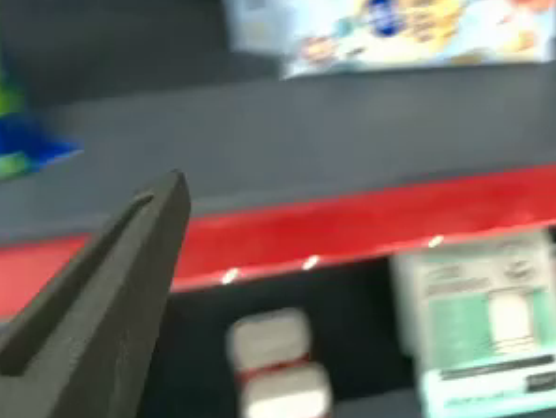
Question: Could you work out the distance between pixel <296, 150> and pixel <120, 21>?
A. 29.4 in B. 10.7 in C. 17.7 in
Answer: B.

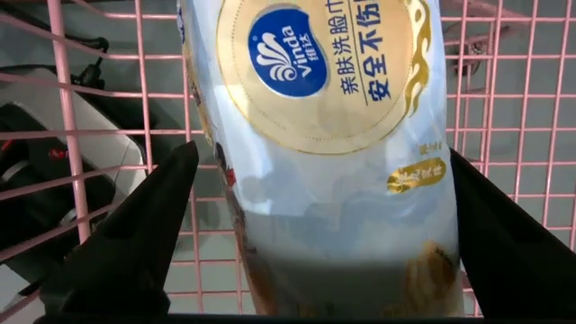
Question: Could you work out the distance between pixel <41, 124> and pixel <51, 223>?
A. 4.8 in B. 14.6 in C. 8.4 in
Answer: C.

